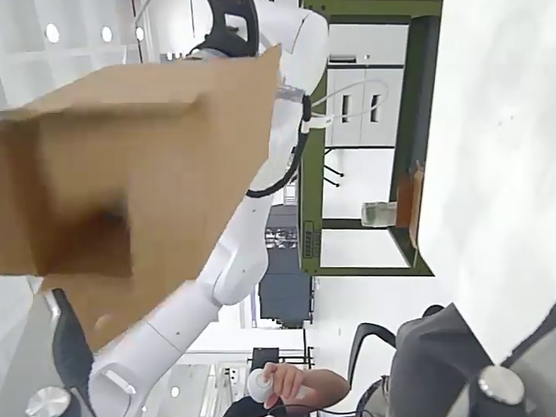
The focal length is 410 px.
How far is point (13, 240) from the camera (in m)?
0.17
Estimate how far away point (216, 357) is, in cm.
491.4
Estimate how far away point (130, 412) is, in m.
0.54
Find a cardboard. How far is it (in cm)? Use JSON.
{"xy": [30, 201], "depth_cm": 16.8}
